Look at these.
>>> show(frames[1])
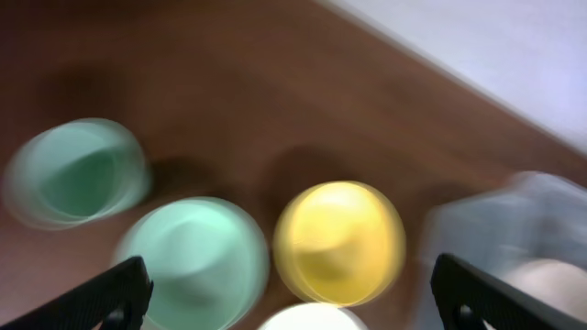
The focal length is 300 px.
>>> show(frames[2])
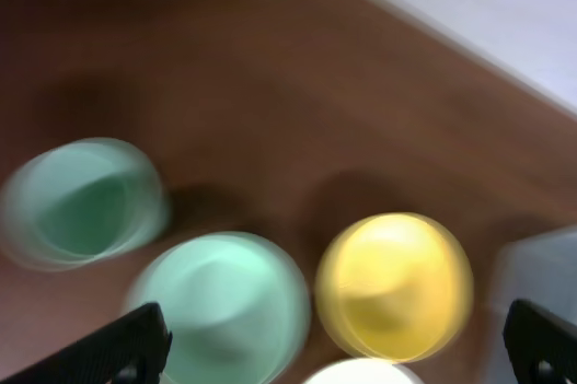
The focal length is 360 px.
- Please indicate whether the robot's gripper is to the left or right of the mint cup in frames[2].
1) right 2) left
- 1
